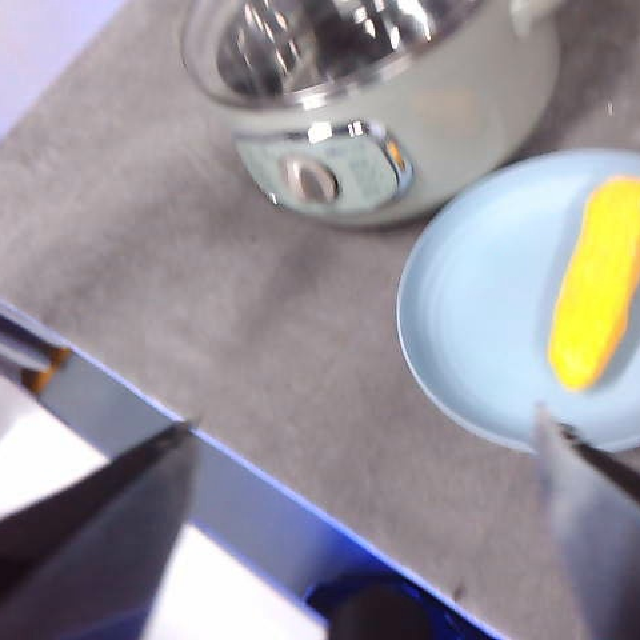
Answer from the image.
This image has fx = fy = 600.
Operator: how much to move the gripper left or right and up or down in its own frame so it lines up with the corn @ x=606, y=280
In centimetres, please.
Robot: It's 12.8 centimetres to the right and 2.6 centimetres down in the gripper's frame.
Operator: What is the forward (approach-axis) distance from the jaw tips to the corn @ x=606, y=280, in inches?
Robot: About 7.6 inches along the axis.
